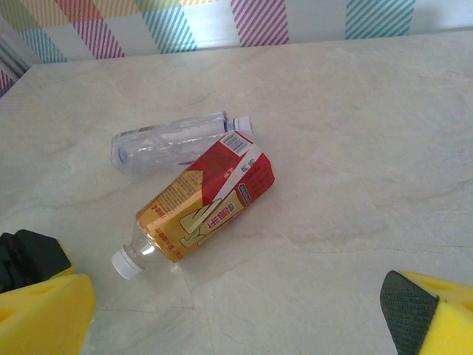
Distance from the end of the fingers to the labelled bottle seen at column 150, row 148, please. In centimeters, please. Leave out the unit. -> 29.6
